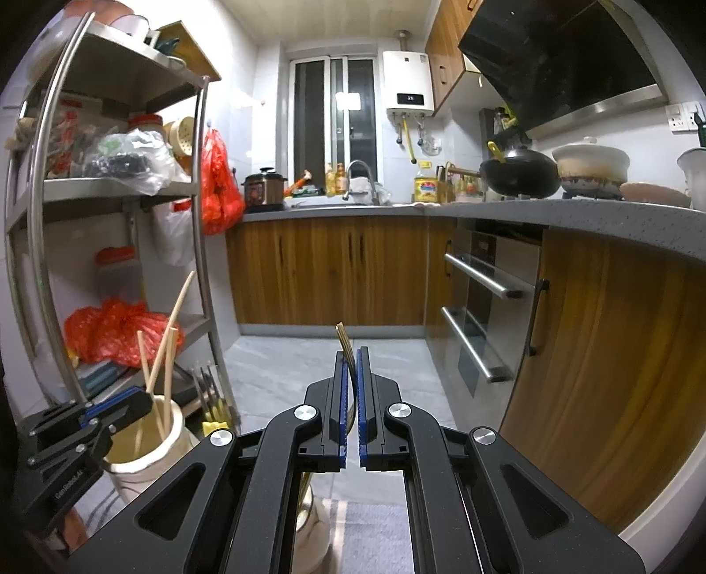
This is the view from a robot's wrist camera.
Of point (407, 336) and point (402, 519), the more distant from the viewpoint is point (407, 336).
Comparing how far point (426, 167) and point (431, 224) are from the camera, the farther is point (426, 167).
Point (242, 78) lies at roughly 4.7 ft from the camera.
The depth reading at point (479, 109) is 4.6 ft.
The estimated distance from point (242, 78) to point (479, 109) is 5.6 ft.
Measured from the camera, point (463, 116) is 4.9 ft away.
